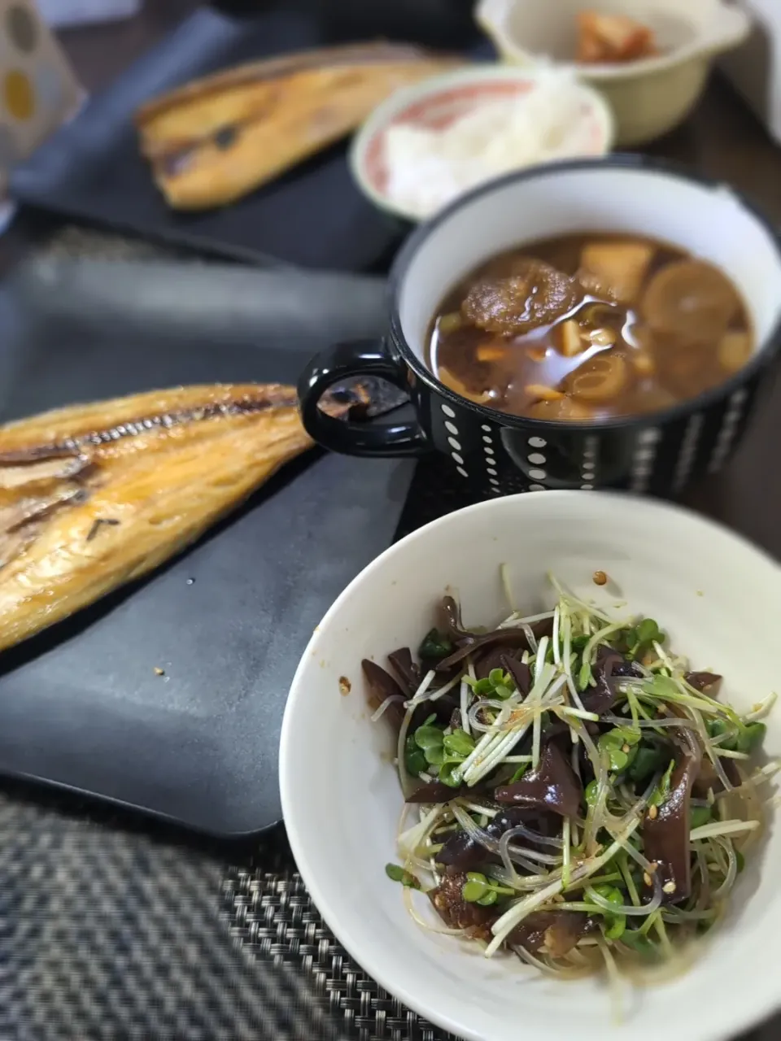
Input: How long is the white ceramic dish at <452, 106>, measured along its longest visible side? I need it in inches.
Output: Along its longest axis, the white ceramic dish at <452, 106> measures 4.3in.
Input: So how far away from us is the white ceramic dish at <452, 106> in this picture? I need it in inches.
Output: The estimated depth of the white ceramic dish at <452, 106> from the camera is 23.0in.
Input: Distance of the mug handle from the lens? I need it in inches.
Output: From the look of it, the mug handle is 17.6in from the camera.
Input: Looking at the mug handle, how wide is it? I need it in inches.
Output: The mug handle measures 1.5in across.
